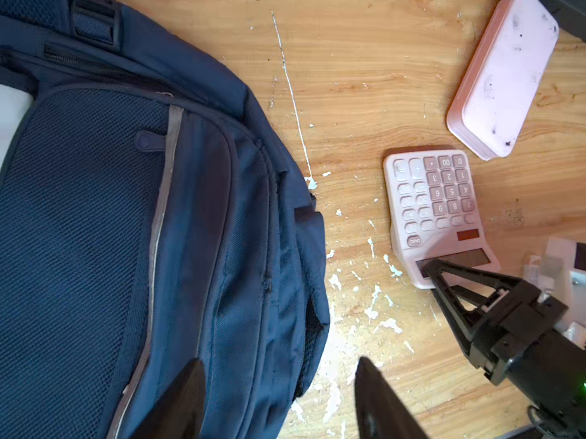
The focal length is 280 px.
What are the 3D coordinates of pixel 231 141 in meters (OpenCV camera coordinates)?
(-0.044, -0.051, 0.192)

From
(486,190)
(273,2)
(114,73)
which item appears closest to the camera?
(114,73)

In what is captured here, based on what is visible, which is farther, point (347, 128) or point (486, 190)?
point (486, 190)

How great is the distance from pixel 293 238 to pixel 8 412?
0.651 feet

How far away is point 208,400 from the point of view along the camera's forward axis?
173 mm

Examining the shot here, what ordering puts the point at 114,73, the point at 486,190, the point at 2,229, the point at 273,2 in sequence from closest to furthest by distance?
the point at 2,229
the point at 114,73
the point at 273,2
the point at 486,190

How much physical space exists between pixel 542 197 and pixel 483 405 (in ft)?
0.94

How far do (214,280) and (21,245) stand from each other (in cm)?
12.3

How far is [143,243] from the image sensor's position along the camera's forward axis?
0.18 m

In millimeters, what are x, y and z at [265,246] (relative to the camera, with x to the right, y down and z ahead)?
(-19, 17, 187)

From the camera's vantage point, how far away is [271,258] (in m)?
0.19

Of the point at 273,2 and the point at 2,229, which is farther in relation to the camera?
the point at 273,2

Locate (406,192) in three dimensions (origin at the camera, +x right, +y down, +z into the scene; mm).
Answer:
(131, -30, 332)

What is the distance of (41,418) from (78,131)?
16.8 centimetres

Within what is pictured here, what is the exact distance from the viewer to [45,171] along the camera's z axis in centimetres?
17.0

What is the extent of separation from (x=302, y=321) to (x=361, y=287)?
137 millimetres

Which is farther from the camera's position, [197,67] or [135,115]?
[197,67]

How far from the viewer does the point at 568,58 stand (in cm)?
44.0

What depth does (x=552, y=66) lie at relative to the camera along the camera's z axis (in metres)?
0.43

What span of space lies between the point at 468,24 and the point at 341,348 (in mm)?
422

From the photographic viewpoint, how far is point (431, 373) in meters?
0.36

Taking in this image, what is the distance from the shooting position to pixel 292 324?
207 millimetres

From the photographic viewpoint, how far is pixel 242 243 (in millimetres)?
189
